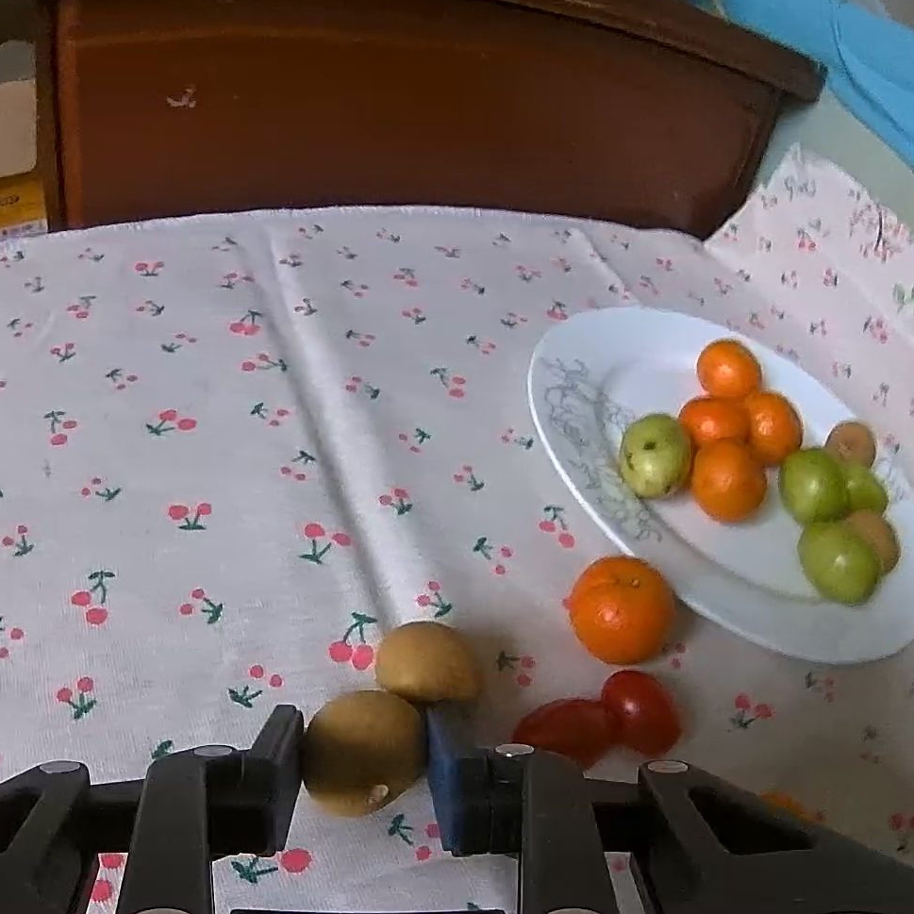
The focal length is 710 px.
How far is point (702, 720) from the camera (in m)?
0.193
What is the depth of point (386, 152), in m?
0.338
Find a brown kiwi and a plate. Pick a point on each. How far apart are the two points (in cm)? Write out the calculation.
Brown kiwi: pixel (366, 744), depth ≈ 13.8 cm
Plate: pixel (617, 365), depth ≈ 29.3 cm
Difference in the image plane ≈ 16.4 cm
Depth difference = 29.3 - 13.8 = 15.5 cm
Distance = sqrt(difference in the image plane^2 + depth difference^2) = sqrt(16.4^2 + 15.5^2) = 22.6 cm
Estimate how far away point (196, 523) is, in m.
0.215
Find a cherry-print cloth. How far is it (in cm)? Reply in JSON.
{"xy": [98, 497], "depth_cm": 21.5}
